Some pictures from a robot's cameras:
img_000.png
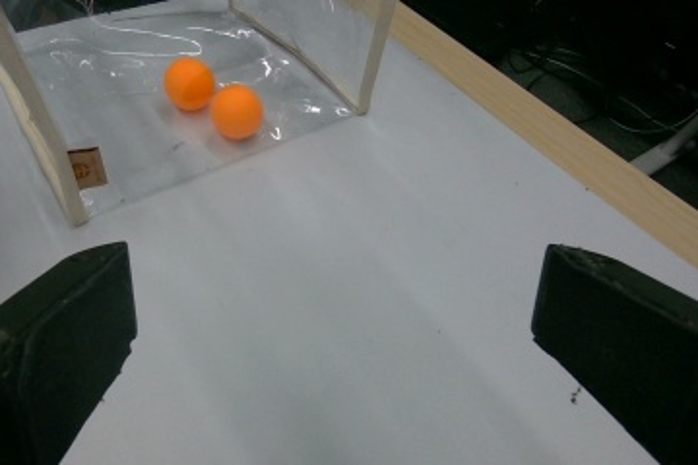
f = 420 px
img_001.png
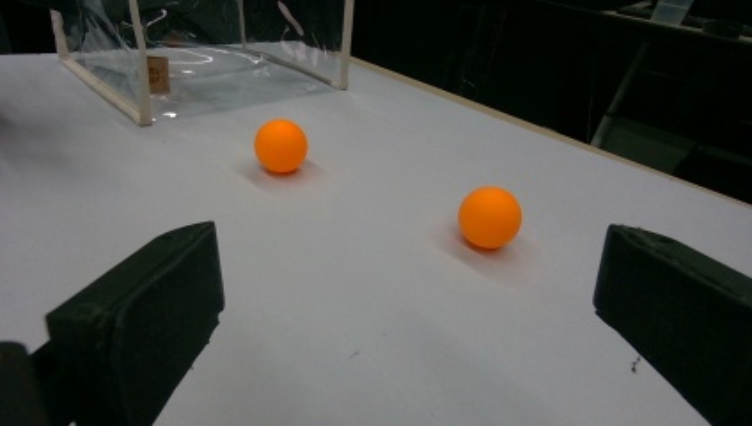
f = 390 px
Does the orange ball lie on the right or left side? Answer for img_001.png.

right

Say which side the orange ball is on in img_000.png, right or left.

left

